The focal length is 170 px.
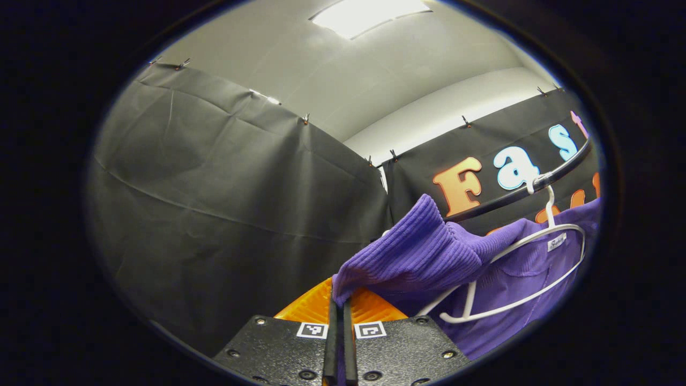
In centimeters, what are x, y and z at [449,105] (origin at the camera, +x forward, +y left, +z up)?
(136.7, -117.7, 112.2)

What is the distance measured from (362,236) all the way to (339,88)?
1.834 m

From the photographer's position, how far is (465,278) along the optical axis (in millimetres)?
87

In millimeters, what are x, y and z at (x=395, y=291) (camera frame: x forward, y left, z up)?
(106, -40, -82)

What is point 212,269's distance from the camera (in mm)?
283

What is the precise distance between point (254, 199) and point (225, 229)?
0.453 ft

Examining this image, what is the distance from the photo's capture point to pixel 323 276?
51.4cm

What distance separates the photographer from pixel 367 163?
1076 mm

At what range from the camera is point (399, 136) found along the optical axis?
5.835 ft

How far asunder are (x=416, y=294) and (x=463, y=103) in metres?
2.067

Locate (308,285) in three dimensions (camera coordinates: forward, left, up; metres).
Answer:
(0.461, 0.105, -0.319)

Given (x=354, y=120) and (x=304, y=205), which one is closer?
(x=304, y=205)

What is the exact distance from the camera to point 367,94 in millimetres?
1707

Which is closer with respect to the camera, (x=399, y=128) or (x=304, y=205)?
(x=304, y=205)

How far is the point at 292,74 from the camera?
1357mm

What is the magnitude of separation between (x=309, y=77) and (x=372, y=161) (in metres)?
1.338

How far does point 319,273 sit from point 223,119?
0.703 meters

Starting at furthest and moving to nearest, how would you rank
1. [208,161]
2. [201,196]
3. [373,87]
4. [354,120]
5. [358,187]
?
1. [354,120]
2. [373,87]
3. [358,187]
4. [208,161]
5. [201,196]

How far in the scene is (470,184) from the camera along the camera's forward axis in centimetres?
64.4

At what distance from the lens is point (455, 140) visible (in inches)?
30.57

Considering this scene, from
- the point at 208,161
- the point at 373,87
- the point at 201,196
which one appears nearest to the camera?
the point at 201,196

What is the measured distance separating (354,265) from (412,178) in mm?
962

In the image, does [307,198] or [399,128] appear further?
[399,128]
